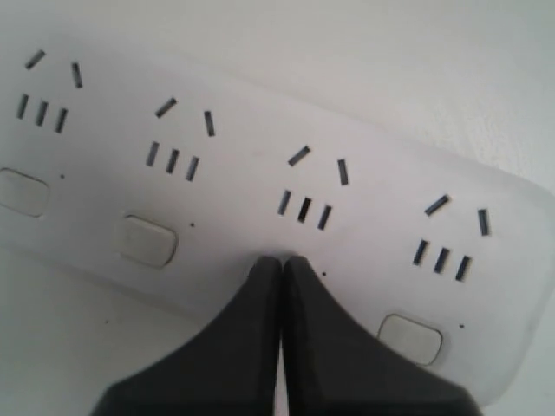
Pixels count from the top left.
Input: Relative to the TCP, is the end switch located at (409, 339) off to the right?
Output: yes
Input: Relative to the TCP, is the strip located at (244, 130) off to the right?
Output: no
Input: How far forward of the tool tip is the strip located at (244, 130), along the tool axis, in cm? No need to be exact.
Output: 3
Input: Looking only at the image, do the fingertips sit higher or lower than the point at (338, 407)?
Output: higher
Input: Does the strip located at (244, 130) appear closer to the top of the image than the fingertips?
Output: yes
